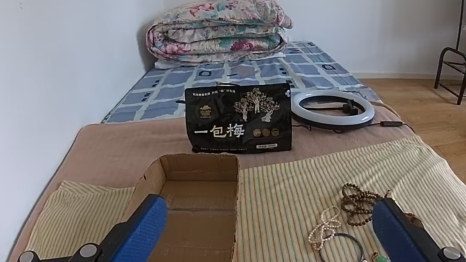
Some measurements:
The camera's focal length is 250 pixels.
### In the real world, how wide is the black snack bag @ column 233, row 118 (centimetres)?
15.2 cm

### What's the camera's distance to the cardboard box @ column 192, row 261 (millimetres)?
326 mm

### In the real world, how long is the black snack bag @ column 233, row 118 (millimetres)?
237 mm

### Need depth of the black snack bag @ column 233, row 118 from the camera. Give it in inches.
22.0 in

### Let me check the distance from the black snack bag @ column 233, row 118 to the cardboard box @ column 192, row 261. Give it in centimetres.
32.0 cm

